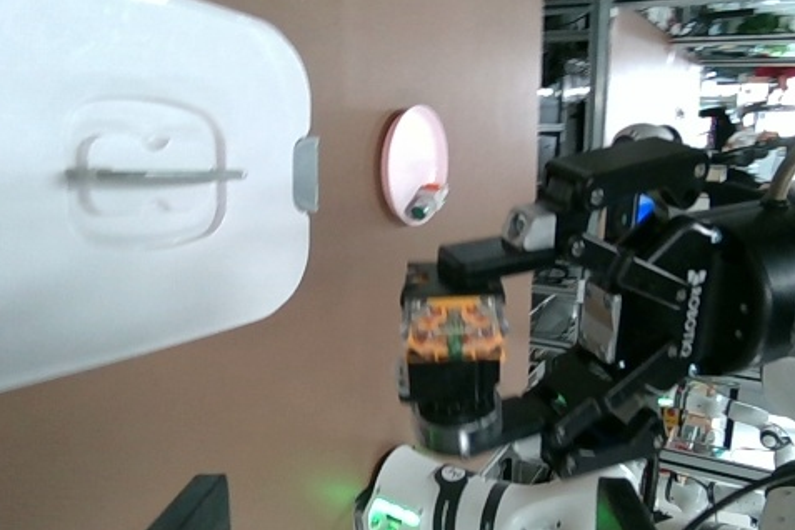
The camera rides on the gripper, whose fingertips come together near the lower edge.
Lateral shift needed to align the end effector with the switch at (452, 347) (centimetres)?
1.0 to the right
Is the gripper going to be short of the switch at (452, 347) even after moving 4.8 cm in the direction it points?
No
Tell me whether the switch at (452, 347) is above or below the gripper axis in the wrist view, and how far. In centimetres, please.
3.8 up
